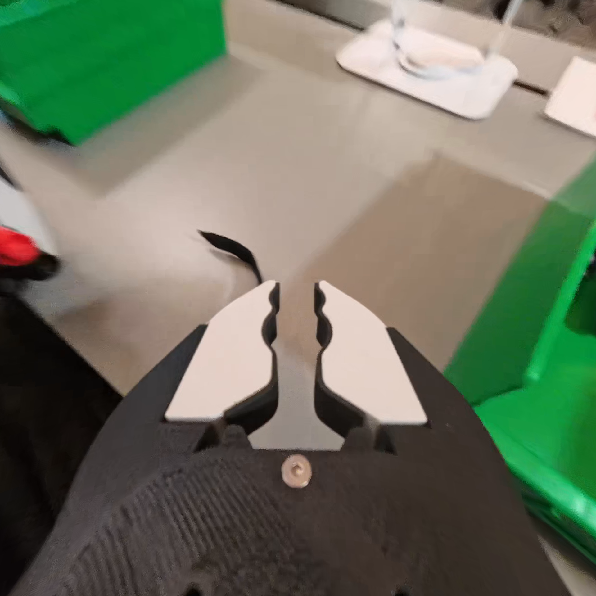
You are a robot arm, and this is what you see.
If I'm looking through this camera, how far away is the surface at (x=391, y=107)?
About 0.327 m from the camera.
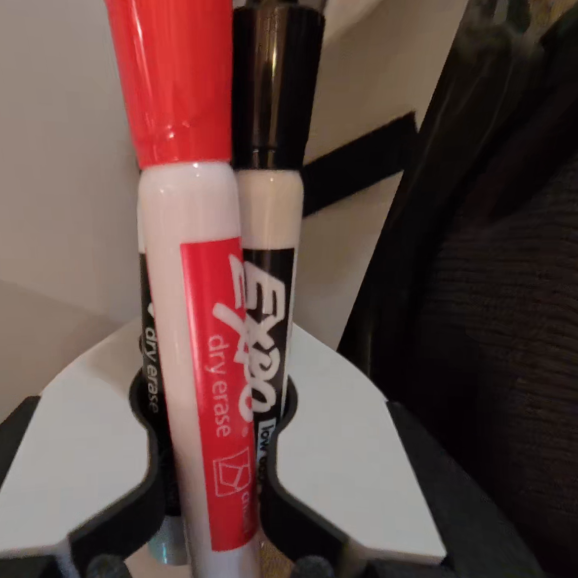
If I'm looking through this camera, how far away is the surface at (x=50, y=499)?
About 0.058 m from the camera.
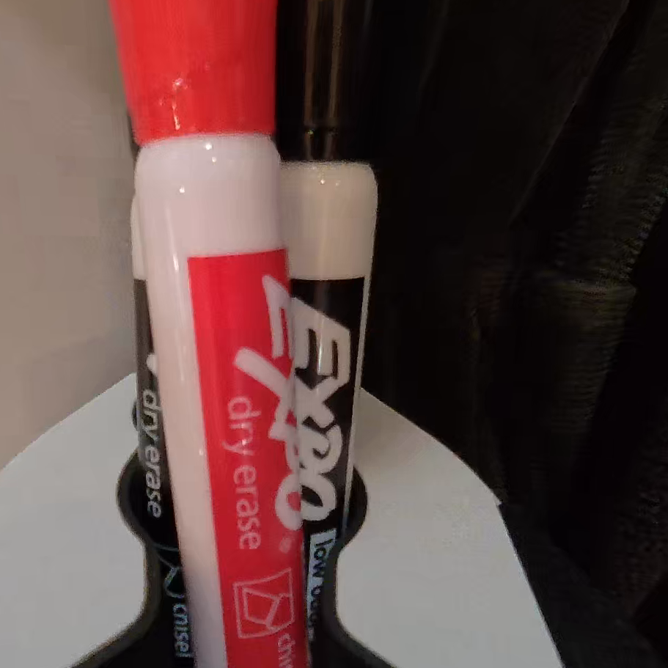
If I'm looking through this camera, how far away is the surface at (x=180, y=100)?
About 0.062 m from the camera.
